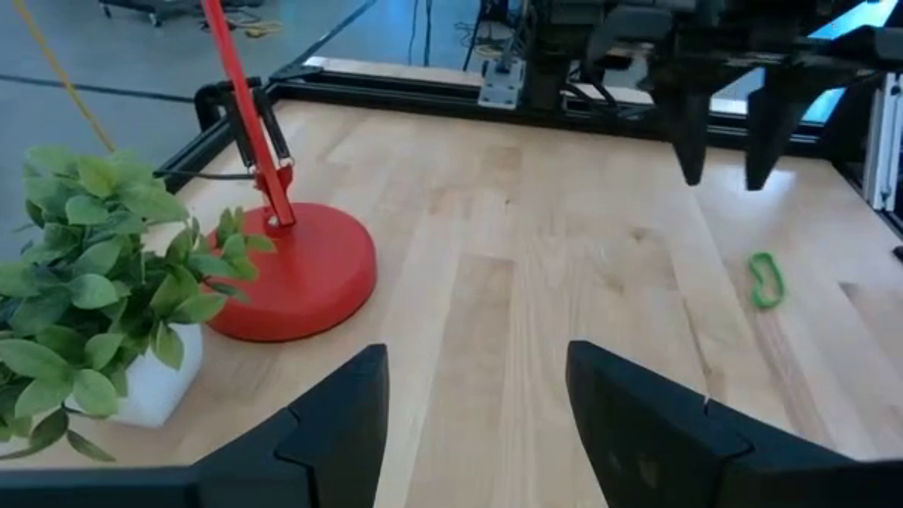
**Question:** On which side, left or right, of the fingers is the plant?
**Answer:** It's left for the plant.

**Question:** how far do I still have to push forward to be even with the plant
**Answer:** About 3.6 in.

